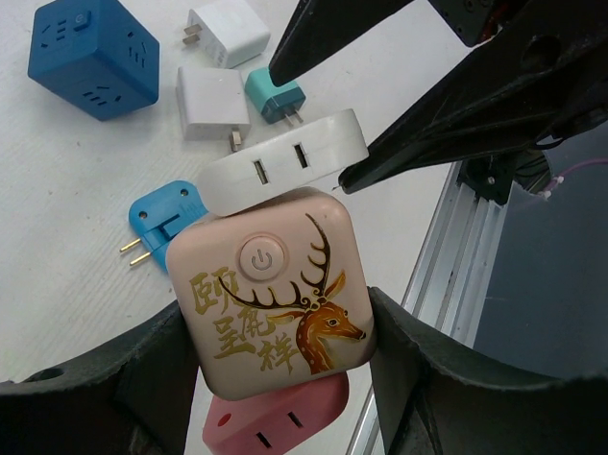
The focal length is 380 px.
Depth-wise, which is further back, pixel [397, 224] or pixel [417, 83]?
pixel [417, 83]
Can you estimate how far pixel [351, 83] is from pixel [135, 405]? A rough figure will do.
41 cm
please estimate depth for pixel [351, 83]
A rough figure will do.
42 cm
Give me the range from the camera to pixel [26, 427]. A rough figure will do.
5 cm
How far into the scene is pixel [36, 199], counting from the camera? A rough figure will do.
27 cm
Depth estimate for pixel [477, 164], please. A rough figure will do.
45 cm
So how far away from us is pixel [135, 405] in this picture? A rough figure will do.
8 cm
